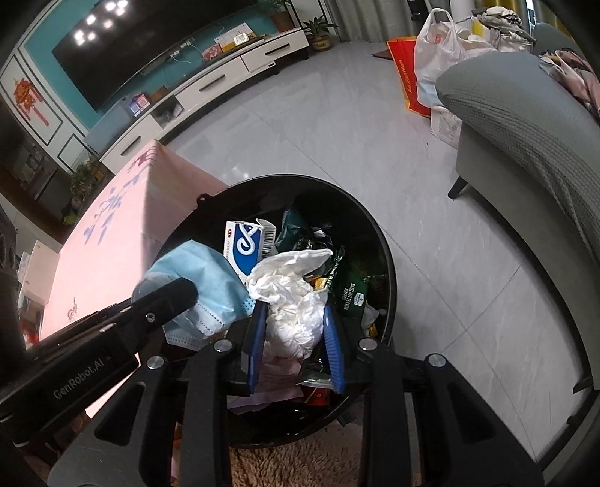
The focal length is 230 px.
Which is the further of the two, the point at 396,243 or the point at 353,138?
the point at 353,138

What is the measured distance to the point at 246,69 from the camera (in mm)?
1454

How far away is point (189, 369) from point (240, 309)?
5.7cm

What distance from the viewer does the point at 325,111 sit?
100.4 cm

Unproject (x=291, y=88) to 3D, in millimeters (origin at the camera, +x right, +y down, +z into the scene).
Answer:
(-43, -1032, 1300)

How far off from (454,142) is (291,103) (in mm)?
932

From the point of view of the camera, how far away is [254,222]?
249 mm

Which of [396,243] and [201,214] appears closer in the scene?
[201,214]

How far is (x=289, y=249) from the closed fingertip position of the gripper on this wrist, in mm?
95

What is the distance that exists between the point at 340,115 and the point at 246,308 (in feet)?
3.48

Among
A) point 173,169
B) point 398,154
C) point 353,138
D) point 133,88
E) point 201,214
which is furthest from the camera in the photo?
point 133,88

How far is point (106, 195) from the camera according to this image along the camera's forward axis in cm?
44.4

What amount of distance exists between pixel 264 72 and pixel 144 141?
3.830 feet

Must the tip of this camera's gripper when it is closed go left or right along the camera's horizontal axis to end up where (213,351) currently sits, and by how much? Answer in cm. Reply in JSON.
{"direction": "left", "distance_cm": 3.2}

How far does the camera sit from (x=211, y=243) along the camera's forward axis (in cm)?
24.4

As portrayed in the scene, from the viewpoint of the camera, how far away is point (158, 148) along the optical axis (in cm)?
46.7

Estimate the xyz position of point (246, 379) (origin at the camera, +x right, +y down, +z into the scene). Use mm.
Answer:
(-17, 45, 66)

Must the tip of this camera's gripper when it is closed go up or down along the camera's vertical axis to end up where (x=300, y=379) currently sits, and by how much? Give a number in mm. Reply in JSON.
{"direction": "down", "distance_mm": 72}

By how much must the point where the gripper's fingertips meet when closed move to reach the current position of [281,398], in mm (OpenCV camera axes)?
(-16, 109, 53)

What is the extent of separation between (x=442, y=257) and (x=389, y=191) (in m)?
0.26

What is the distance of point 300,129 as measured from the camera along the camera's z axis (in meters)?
0.98

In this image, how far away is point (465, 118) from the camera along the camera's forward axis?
30.5 centimetres

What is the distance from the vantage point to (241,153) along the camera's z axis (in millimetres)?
1052

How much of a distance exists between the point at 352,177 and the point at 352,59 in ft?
4.54

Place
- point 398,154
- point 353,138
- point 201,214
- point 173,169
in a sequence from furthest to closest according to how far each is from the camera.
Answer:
1. point 353,138
2. point 398,154
3. point 173,169
4. point 201,214

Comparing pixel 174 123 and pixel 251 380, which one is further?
pixel 174 123

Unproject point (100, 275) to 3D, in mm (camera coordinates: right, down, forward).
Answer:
(-316, 51, 267)
